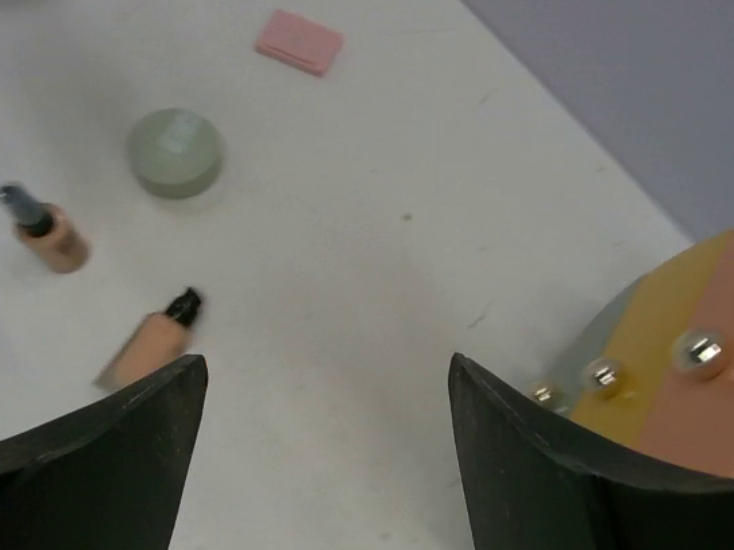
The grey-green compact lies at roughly 45 centimetres from the camera.
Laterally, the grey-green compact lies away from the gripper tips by 14 centimetres left.
